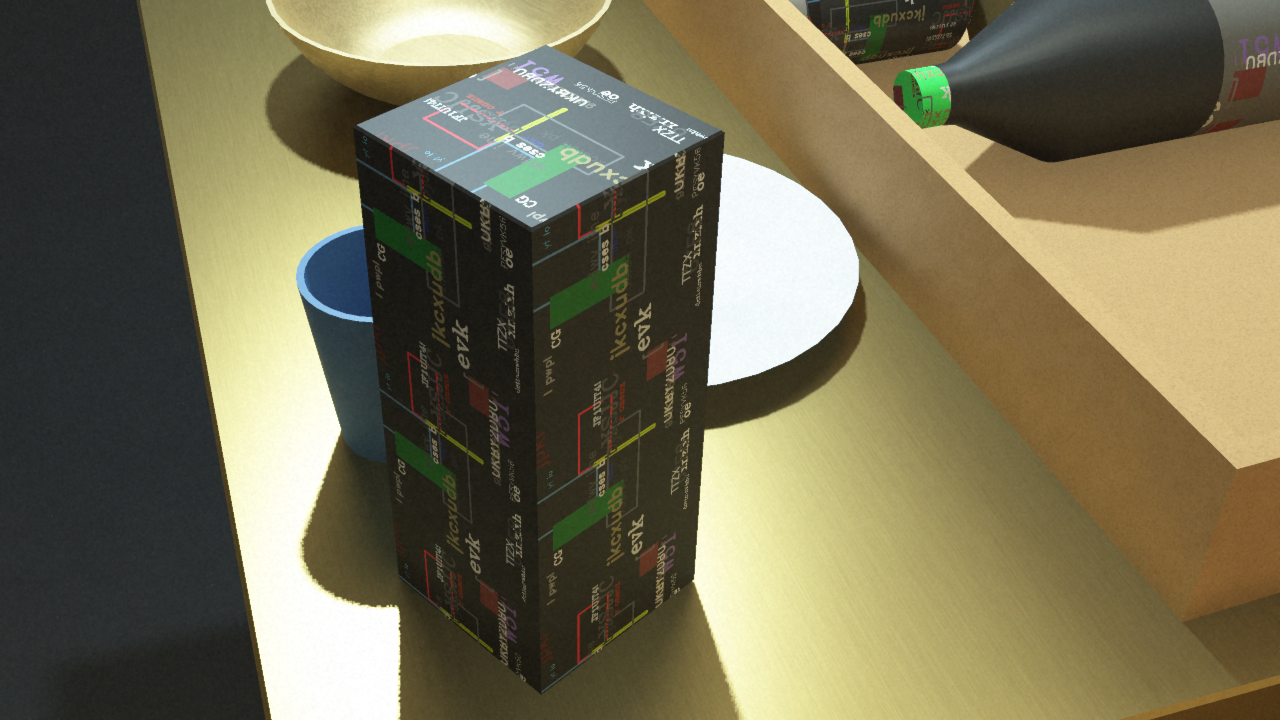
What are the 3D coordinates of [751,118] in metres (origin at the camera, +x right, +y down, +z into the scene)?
(0.061, -0.131, 0.836)

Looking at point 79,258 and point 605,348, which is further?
point 79,258

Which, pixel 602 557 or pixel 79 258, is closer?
pixel 602 557

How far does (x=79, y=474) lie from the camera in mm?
1873

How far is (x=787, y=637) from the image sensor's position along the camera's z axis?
21.58 inches

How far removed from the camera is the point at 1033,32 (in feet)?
2.485

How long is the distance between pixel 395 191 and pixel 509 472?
93 mm

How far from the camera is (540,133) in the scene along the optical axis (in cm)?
44.7

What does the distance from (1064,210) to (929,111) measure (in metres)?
0.087

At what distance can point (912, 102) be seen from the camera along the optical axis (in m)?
0.763

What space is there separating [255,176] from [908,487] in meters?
0.377

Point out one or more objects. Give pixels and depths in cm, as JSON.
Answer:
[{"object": "box", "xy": [542, 349], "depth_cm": 43.5}]

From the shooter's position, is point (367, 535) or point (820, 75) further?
point (820, 75)

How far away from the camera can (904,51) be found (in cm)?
87.4

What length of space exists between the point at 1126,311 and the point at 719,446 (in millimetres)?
214

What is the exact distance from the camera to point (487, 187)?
0.423 meters

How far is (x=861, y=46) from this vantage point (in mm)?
854

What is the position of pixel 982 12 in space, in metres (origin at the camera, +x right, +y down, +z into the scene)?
(0.195, -0.198, 0.873)
